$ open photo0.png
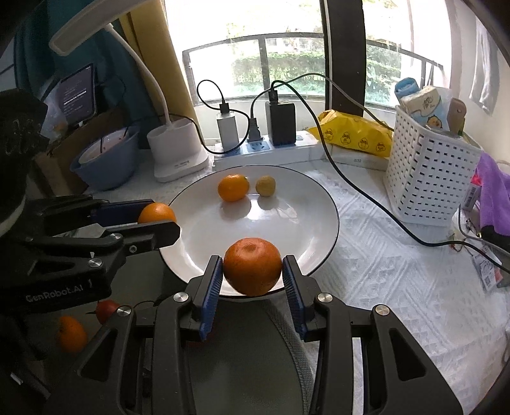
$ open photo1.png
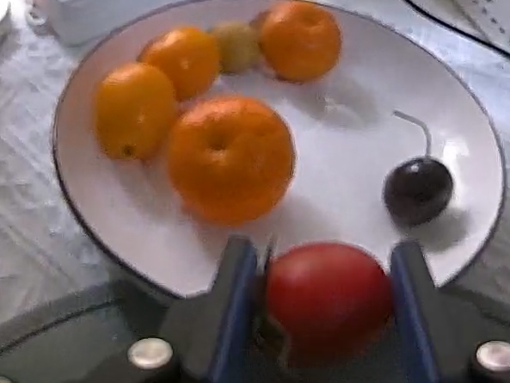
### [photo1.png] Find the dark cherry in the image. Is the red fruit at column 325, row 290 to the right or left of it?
left

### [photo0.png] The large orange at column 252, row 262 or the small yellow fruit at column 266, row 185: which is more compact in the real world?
small yellow fruit

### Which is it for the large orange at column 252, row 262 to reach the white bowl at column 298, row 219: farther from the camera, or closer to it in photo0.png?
farther

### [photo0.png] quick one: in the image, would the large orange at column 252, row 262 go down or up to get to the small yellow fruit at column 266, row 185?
up

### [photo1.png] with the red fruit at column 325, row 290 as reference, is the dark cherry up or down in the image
up

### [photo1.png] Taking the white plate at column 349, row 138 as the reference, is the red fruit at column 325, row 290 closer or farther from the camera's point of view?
closer

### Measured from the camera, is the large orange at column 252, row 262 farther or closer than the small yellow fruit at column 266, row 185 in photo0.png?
closer

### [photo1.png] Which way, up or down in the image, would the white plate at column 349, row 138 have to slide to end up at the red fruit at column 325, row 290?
down

